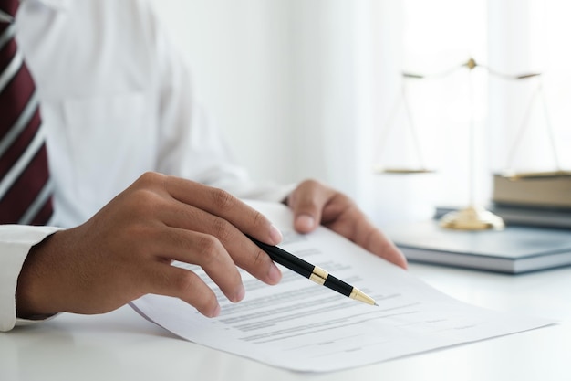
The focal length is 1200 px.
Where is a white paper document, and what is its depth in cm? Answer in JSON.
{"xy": [332, 316], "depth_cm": 80.3}
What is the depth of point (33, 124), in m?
1.155
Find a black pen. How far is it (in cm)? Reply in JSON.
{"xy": [312, 272], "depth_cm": 77.2}
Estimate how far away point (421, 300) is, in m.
0.845
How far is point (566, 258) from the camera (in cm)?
102.2
